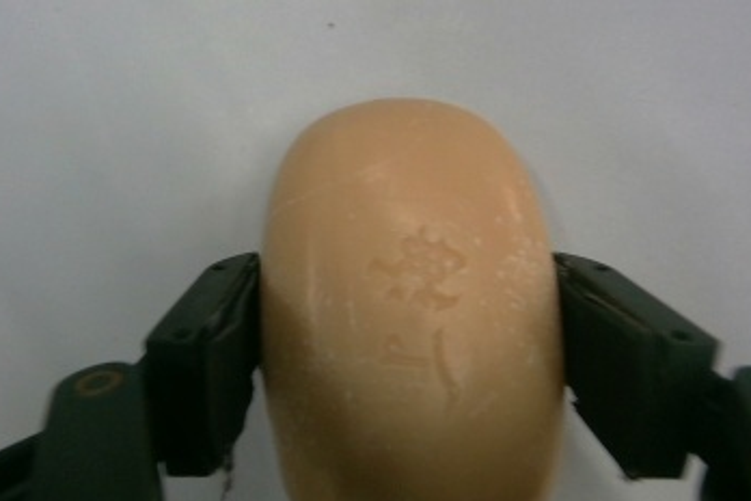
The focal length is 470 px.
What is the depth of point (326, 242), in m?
0.075
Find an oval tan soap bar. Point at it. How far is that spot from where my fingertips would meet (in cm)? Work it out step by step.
Where the fingertips would meet: pixel (401, 286), depth ~ 11.2 cm
Oval tan soap bar: pixel (413, 346), depth ~ 6.9 cm
Forward = object depth - fingertip depth = 6.9 - 11.2 = -4.3 cm
Right of the fingertips ~ -0.2 cm
Down from the fingertips ~ 0.6 cm
Distance = sqrt(forward**2 + right**2 + down**2) = sqrt((-4.3)**2 + (-0.2)**2 + 0.6**2) = 4.3 cm
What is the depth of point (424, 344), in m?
0.069
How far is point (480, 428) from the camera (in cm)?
6.9
